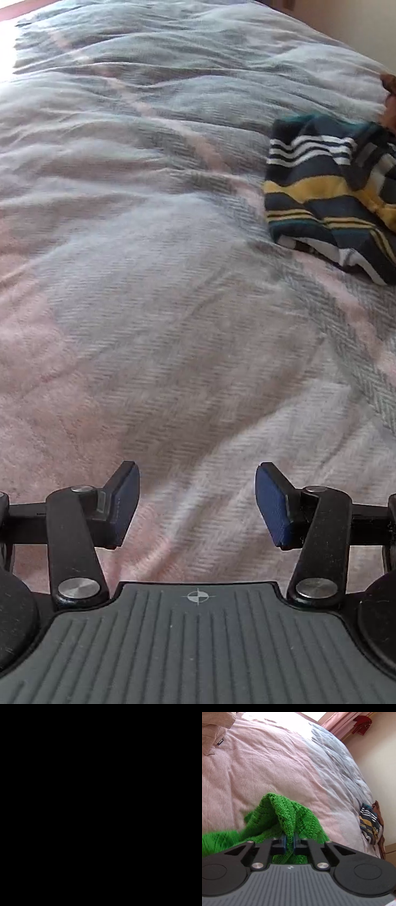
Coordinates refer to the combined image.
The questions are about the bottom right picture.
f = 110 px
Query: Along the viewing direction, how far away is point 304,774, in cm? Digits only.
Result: 38.1
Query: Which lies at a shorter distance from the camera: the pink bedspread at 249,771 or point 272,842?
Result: point 272,842
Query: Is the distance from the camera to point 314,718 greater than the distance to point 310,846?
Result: Yes
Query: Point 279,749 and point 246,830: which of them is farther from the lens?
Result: point 279,749
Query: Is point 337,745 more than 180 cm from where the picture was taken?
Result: No
